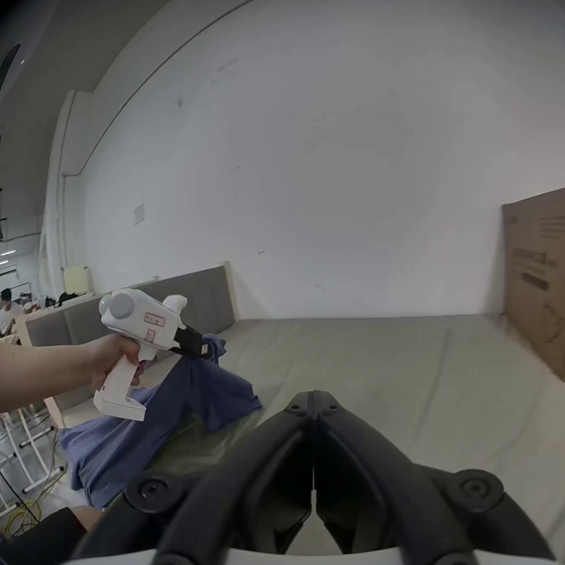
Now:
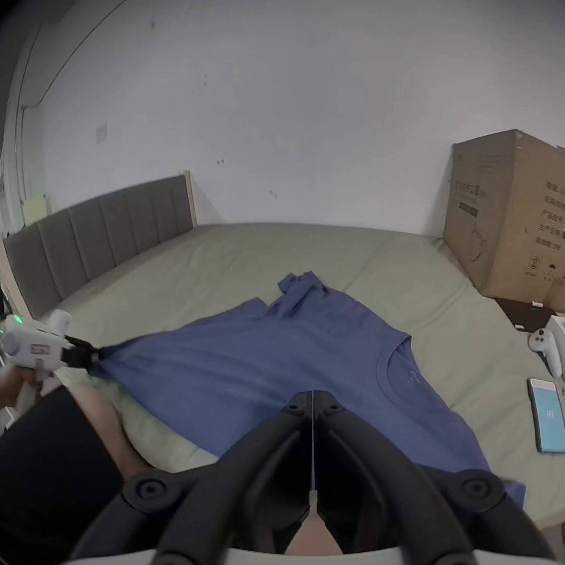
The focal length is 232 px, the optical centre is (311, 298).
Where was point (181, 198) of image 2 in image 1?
[222, 290]
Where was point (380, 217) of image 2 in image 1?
[437, 301]
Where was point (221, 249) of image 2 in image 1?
[272, 359]
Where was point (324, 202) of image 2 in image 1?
[377, 291]
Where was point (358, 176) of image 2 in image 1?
[411, 259]
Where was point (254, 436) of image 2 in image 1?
on the gripper
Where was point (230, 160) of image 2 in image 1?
[270, 251]
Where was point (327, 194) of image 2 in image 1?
[380, 283]
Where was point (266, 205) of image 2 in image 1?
[313, 298]
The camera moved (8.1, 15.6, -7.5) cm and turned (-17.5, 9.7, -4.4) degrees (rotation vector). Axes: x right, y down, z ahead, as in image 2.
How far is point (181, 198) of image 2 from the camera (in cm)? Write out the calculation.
In image 1: (222, 290)
Lens distortion: too large to triangulate
Estimated depth ≈ 122.8 cm
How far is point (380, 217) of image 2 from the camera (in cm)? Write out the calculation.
In image 1: (437, 301)
Lens distortion: too large to triangulate
Estimated depth ≈ 114.2 cm
